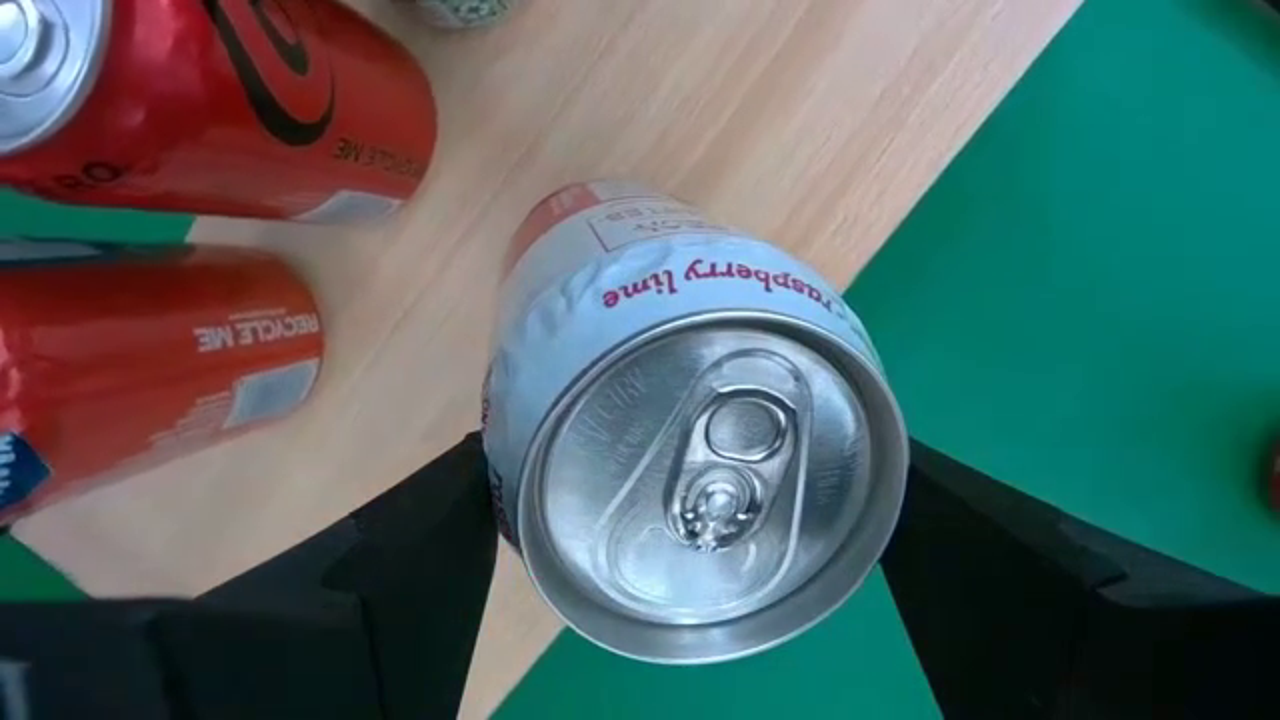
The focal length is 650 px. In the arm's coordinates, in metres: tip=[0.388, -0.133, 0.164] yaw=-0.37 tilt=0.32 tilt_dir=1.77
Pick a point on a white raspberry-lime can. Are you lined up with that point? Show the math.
White raspberry-lime can: at (691, 451)
Where the gripper would land: (698, 469)
Offset right in the image ≈ 0.000 m
Offset up in the image ≈ 0.009 m
Image right, in the arm's axes = (cos(yaw), sin(yaw)) = (cos(-0.37), sin(-0.37)) = (0.932, -0.362)
Image up, in the arm's axes = (-sin(yaw), cos(yaw)) = (0.362, 0.932)
Move = offset right × image right + offset up × image up = 0.000 × (0.932, -0.362) + 0.009 × (0.362, 0.932) = (0.003, 0.008) m
Target = tip + move = (0.388, -0.133) + (0.003, 0.008) = (0.391, -0.125) m
Distance to move = √(0.003² + 0.008²) = 0.009 m
Lined up (within 0.02 m)? 0.009 < 0.02, so yes
